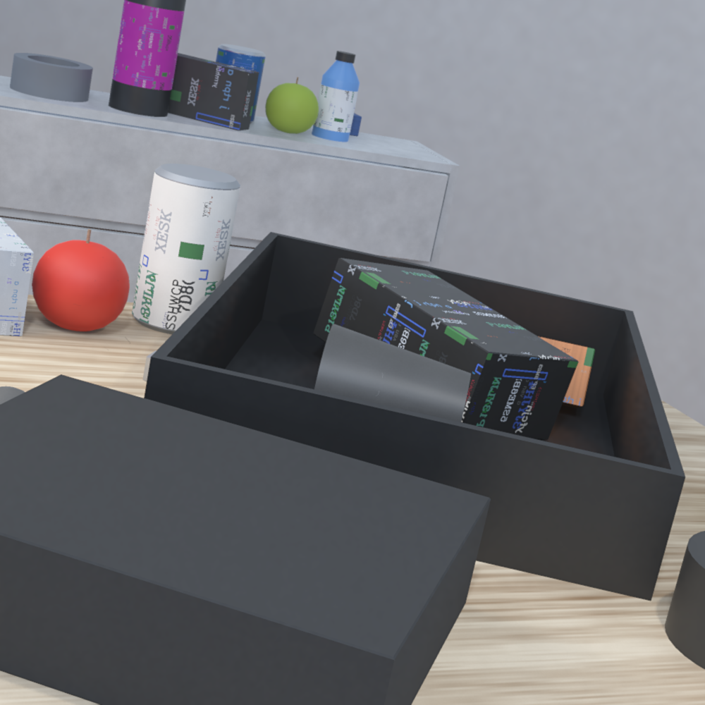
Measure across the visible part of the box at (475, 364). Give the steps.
True size ≈ 19.6 cm
Edges: (331, 279), (558, 413)
Size in pixels = √((558 − 331)² + (413 − 279)²) = 264 px
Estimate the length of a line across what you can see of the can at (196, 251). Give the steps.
True size ≈ 6.5 cm
Edges: (143, 243), (227, 257)
Size in pixels = √((227 − 143)² + (257 − 243)²) = 85 px
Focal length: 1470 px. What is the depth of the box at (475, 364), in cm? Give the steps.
Depth = focal length × true size ÷ size in pixels = 1470 × 19.6 ÷ 264 = 109.1 cm
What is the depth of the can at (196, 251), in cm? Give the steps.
Depth = focal length × true size ÷ size in pixels = 1470 × 6.5 ÷ 85 = 112.4 cm
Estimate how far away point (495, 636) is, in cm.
73.6
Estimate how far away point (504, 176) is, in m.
3.45
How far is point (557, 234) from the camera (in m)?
3.41
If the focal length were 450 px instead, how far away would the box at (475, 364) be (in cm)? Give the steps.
Depth = focal length × true size ÷ size in pixels = 450 × 19.6 ÷ 264 = 33.4 cm
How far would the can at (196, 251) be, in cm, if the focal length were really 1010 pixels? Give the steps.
Depth = focal length × true size ÷ size in pixels = 1010 × 6.5 ÷ 85 = 77.2 cm
